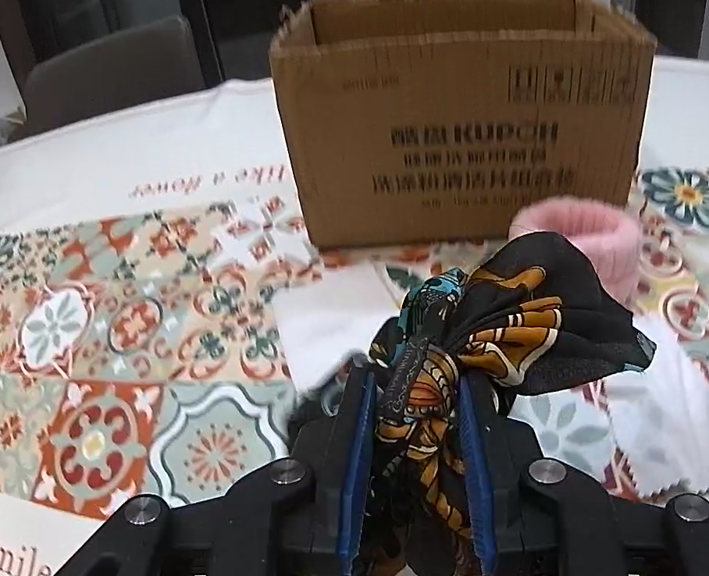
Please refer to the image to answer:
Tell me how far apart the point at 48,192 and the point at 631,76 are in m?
0.627

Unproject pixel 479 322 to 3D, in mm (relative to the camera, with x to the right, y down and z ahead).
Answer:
(31, 9, 116)

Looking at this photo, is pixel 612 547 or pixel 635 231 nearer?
pixel 612 547

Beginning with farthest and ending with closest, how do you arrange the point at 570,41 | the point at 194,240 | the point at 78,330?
the point at 194,240, the point at 78,330, the point at 570,41

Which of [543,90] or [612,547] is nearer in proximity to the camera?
[612,547]

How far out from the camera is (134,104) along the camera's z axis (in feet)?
2.233

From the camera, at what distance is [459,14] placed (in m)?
0.333

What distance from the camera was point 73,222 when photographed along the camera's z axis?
1.476 feet

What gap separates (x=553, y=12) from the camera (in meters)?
0.318

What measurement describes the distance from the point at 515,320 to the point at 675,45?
328.2 cm

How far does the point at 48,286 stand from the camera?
1.251 ft

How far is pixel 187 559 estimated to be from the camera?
67 millimetres

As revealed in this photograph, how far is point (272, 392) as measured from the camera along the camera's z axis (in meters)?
0.274

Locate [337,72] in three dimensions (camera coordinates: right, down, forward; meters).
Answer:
(-0.012, -0.118, 0.245)

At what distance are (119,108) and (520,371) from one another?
2.559ft

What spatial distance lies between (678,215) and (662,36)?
3139 mm

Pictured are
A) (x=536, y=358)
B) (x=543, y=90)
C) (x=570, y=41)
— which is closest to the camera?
(x=536, y=358)

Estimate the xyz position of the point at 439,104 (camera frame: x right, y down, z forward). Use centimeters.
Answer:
(4.6, -10.3, 25.3)

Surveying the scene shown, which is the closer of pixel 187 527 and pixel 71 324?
pixel 187 527

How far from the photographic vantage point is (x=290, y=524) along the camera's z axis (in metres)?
0.070

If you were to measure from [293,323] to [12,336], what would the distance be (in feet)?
0.880

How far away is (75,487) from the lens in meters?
0.243
